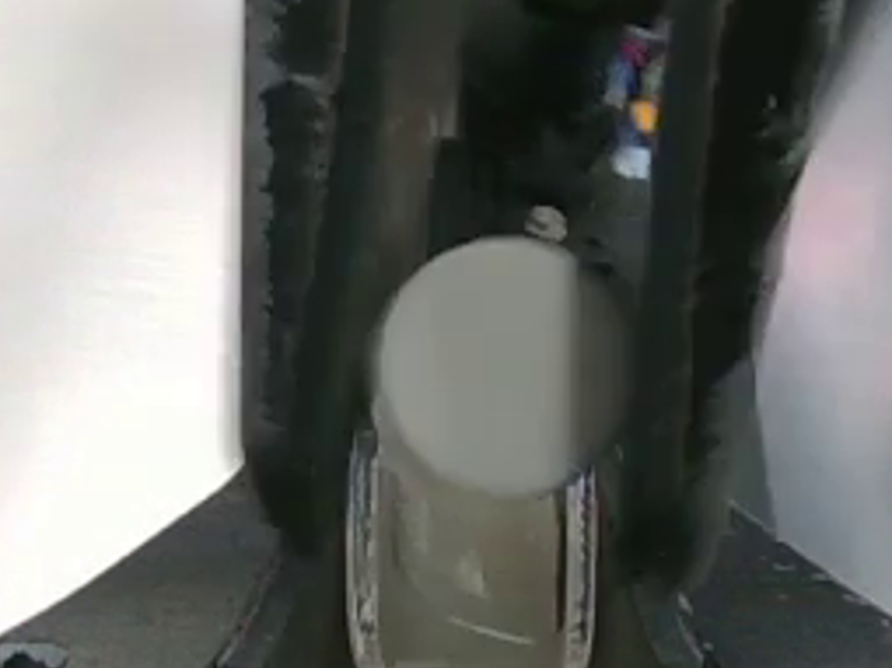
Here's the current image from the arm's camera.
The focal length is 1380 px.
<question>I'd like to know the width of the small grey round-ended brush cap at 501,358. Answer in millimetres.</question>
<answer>19 millimetres.</answer>
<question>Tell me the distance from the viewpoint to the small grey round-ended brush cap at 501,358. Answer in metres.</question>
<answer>0.101 metres.</answer>
